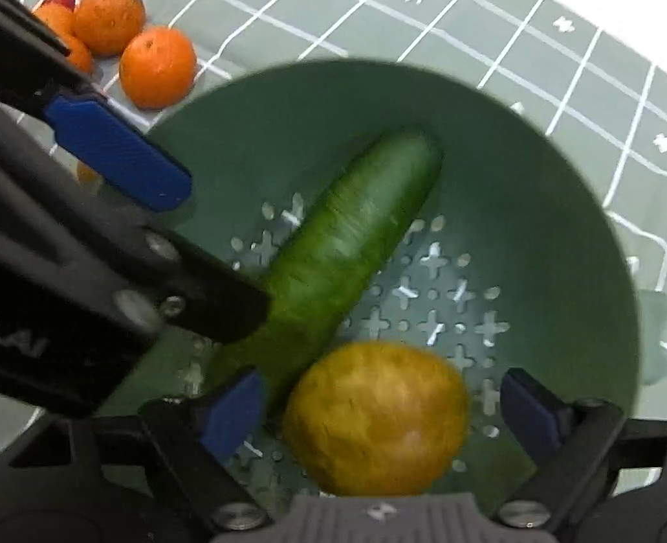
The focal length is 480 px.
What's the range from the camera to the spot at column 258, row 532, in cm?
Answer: Close to 5.4 cm.
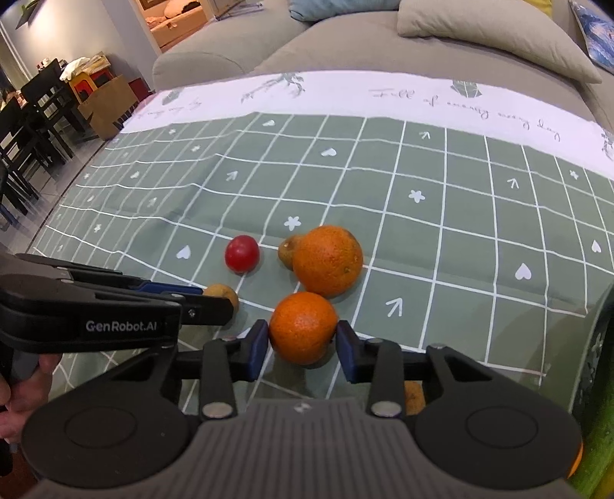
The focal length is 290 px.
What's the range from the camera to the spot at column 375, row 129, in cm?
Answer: Close to 28.6 cm.
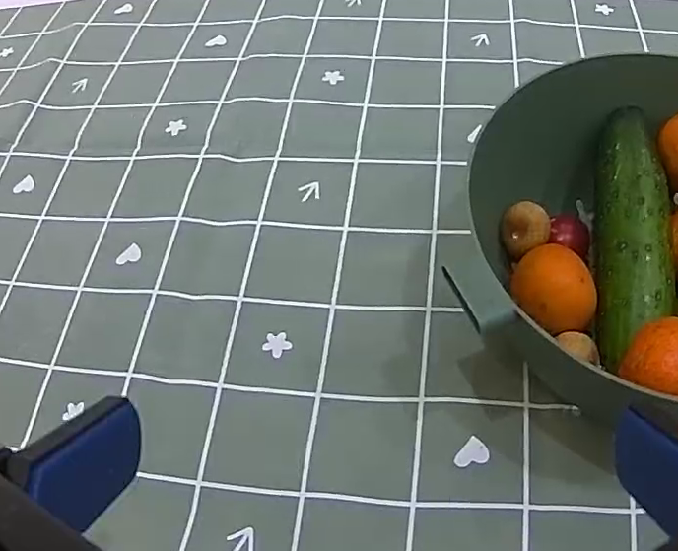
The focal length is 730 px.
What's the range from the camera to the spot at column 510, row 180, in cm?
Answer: Close to 33.4 cm.
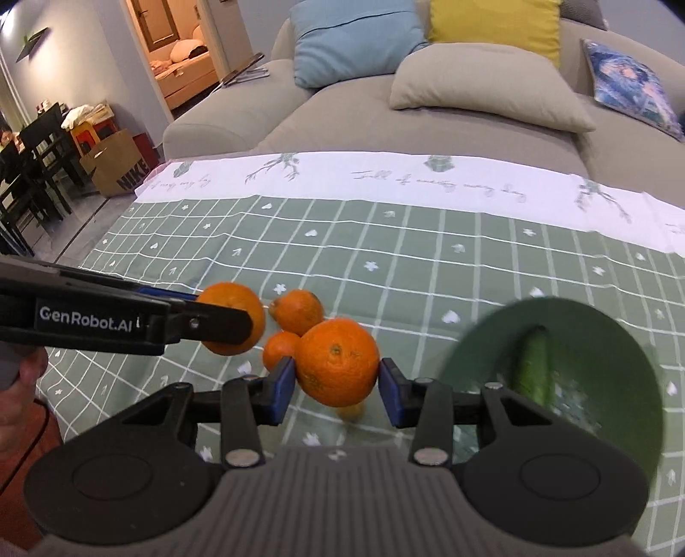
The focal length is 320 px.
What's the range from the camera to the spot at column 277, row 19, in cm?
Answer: Close to 102.9 cm.
